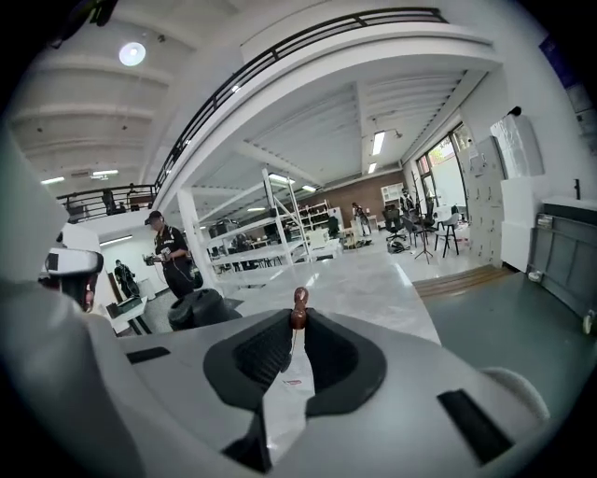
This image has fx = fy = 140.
The depth of the spot at pixel (187, 178) exceeds that of the spot at pixel (349, 274) by 1.41 metres.
The depth of the spot at pixel (347, 203) exceeds that of the spot at pixel (409, 274) by 3.19 metres.
The depth of the spot at pixel (389, 213) exceeds that of the spot at pixel (361, 294) by 3.17 metres.
The range from the camera to the spot at pixel (374, 297) is 0.39 metres.
